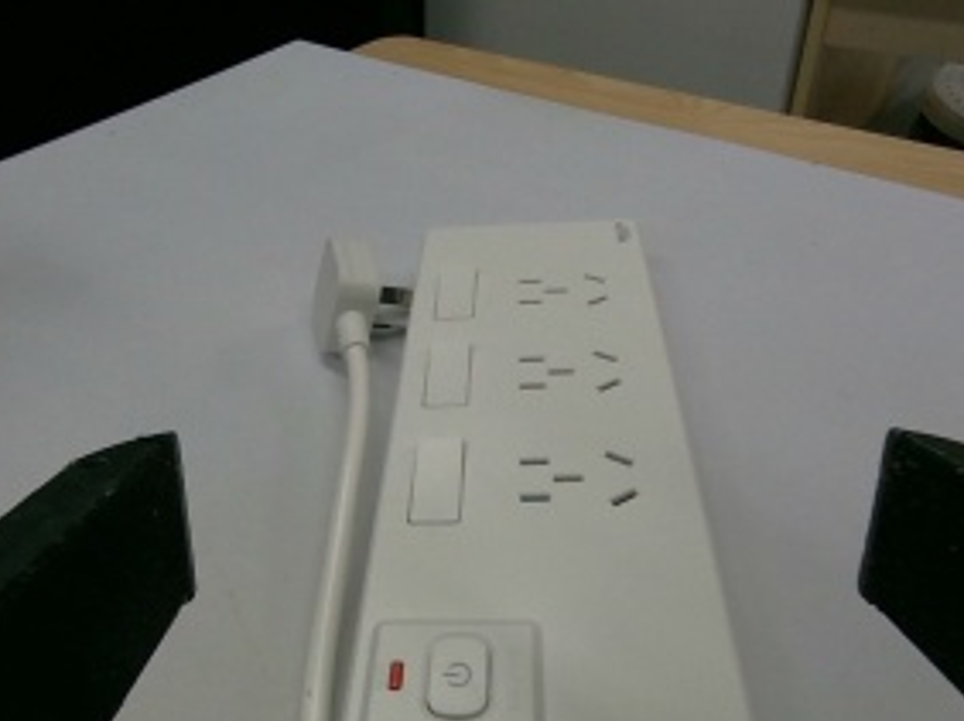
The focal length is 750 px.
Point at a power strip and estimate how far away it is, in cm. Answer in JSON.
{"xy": [548, 705], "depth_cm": 15.6}
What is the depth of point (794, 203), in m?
0.340
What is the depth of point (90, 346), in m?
0.306
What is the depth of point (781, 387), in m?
0.254
